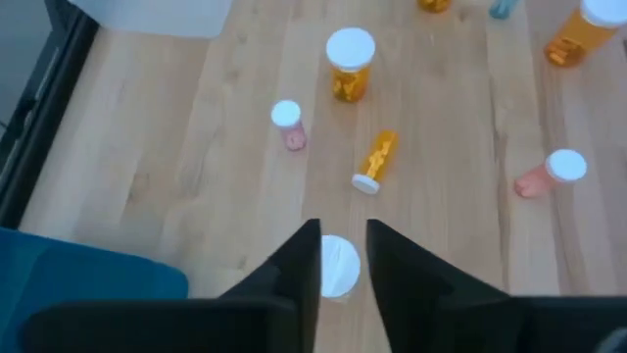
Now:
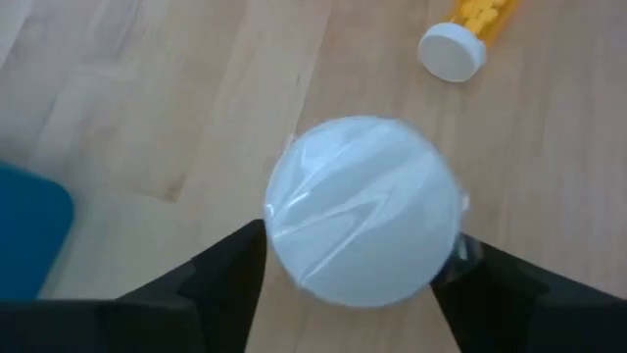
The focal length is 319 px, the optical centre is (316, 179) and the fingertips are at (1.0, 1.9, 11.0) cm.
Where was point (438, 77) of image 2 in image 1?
[363, 192]
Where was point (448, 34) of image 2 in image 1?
[361, 180]
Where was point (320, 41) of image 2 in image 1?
[305, 177]
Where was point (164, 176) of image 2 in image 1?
[236, 256]
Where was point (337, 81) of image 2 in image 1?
[316, 196]
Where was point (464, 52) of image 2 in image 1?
[369, 187]
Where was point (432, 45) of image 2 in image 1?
[356, 183]
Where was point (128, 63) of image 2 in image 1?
[203, 195]
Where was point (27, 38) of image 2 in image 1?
[137, 187]
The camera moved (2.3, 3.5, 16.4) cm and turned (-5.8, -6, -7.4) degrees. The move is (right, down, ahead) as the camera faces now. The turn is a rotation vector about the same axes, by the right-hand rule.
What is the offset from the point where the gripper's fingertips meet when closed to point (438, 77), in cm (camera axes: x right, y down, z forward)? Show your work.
Same point in image 1: (363, 192)
Lens distortion: small
Corrected for the turn = (363, 192) rotated by (5.8, 6, 7.4) degrees = (398, 168)
Disparity in y = 168 - 77 = 91 px
Pixels from centre = 168 - 179 = -11 px
Depth = (focal length * move down - pixels from centre * move ahead) / disparity = (319 * 3.5 - (-11) * 16.4) / 91 = (1116.5 - (-180.4)) / 91 = 1296.9 / 91 = 14.3 cm
Right of the camera = (x - centre x) * depth / focal length = (438 - 316) * 14.3 / 319 = 5.5 cm
Down from the camera = (y - centre y) * depth / focal length = (77 - 179) * 14.3 / 319 = -4.6 cm
Offset = (right, down, depth) - fingertips = (5.5, -4.6, 14.3) - (1.0, 1.9, 11.0) = (4.5, -6.5, 3.3) cm
Between the fingers? no
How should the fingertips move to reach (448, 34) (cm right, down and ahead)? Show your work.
Same point in image 1: (361, 180)
Lens distortion: small
Corrected for the turn = (361, 180) rotated by (5.8, 6, 7.4) degrees = (397, 155)
Disparity in y = 155 - 34 = 121 px
Pixels from centre = 155 - 179 = -24 px
Depth = (focal length * move down - pixels from centre * move ahead) / disparity = (319 * 3.5 - (-24) * 16.4) / 121 = (1116.5 - (-393.6)) / 121 = 1510.1 / 121 = 12.5 cm
Right of the camera = (x - centre x) * depth / focal length = (448 - 316) * 12.5 / 319 = 5.2 cm
Down from the camera = (y - centre y) * depth / focal length = (34 - 179) * 12.5 / 319 = -5.7 cm
Offset = (right, down, depth) - fingertips = (5.2, -5.7, 12.5) - (1.0, 1.9, 11.0) = (4.2, -7.6, 1.5) cm
Between the fingers? no
